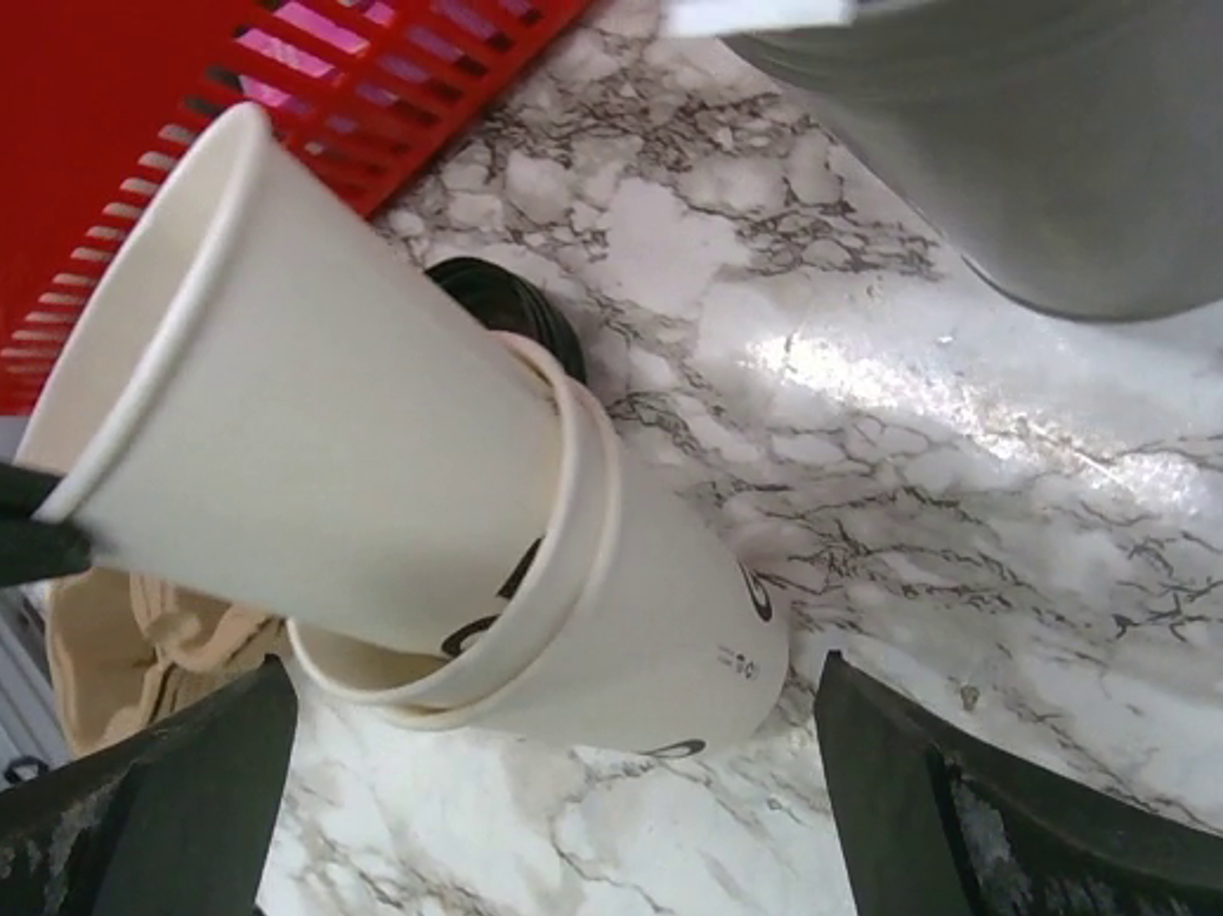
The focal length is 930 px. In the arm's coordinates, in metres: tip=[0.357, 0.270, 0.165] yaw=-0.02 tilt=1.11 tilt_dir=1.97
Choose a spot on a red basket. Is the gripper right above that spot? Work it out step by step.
Red basket: at (3, 131)
Where the gripper would land: (897, 673)
Gap right in the image ≈ -0.221 m
Gap up in the image ≈ 0.174 m
Image right, in the arm's axes = (cos(yaw), sin(yaw)) = (cos(-0.02), sin(-0.02)) = (1.000, -0.020)
Image up, in the arm's axes = (-sin(yaw), cos(yaw)) = (0.020, 1.000)
Move = gap right × image right + gap up × image up = -0.221 × (1.000, -0.020) + 0.174 × (0.020, 1.000) = (-0.218, 0.178) m
Target = tip + move = (0.357, 0.270) + (-0.218, 0.178) = (0.139, 0.448) m
Distance to move = √((-0.218)² + 0.178²) = 0.281 m
Lined up (within 0.02 m)? 0.281 ≥ 0.02, so no
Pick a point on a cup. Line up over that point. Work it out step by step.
Cup: at (282, 426)
Where the gripper would land: (897, 673)
Gap right in the image ≈ -0.027 m
Gap up in the image ≈ 0.042 m
Image right, in the arm's axes = (cos(yaw), sin(yaw)) = (cos(-0.02), sin(-0.02)) = (1.000, -0.020)
Image up, in the arm's axes = (-sin(yaw), cos(yaw)) = (0.020, 1.000)
Move = gap right × image right + gap up × image up = -0.027 × (1.000, -0.020) + 0.042 × (0.020, 1.000) = (-0.026, 0.043) m
Target = tip + move = (0.357, 0.270) + (-0.026, 0.043) = (0.331, 0.313) m
Distance to move = √((-0.026)² + 0.043²) = 0.050 m
Lined up before moving (within 0.02 m)? 0.050 ≥ 0.02, so no
